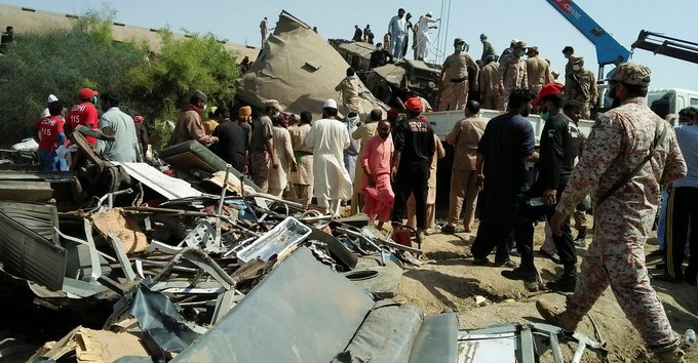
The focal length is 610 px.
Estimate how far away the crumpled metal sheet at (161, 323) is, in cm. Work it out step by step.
Edge pixels: (135, 289), (184, 349)
Real span ≈ 30.1 cm
Span in the image = √((184 − 135)² + (349 − 289)²) = 77 px
Depth = focal length × real span ÷ span in the image = 610 × 30.1 ÷ 77 = 238.5 cm
